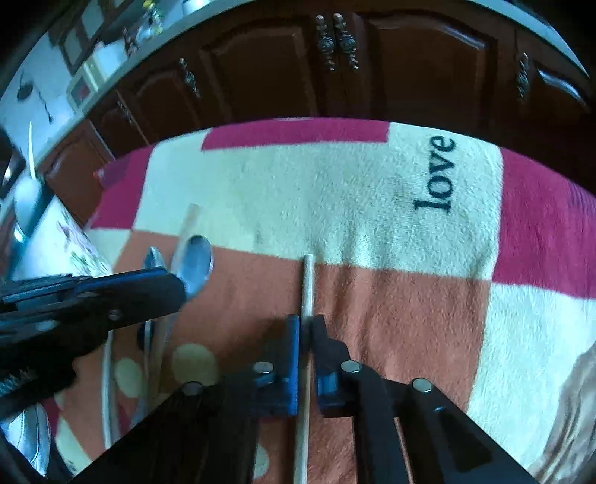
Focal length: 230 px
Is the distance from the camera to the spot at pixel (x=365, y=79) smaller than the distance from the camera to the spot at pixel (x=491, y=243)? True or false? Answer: False.
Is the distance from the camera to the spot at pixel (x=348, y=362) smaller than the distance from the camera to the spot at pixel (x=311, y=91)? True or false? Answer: True.
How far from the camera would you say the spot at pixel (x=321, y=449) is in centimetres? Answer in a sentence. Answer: Looking through the camera, the spot at pixel (x=321, y=449) is about 9.1 cm away.
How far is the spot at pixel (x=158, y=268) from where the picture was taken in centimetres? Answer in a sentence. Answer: The spot at pixel (x=158, y=268) lies at roughly 10.0 cm from the camera.
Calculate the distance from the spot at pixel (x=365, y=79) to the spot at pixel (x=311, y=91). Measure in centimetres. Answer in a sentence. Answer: The estimated distance from the spot at pixel (x=311, y=91) to the spot at pixel (x=365, y=79) is 13.4 cm.
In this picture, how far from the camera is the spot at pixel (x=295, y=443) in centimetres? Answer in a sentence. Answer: The distance between the lens and the spot at pixel (x=295, y=443) is 9.4 cm.
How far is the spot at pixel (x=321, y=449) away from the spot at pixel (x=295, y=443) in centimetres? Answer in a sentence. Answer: The straight-line distance between the spot at pixel (x=321, y=449) and the spot at pixel (x=295, y=443) is 1.4 cm.
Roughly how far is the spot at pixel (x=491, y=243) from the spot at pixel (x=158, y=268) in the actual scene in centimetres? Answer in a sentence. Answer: The actual distance between the spot at pixel (x=491, y=243) and the spot at pixel (x=158, y=268) is close to 19.0 cm.
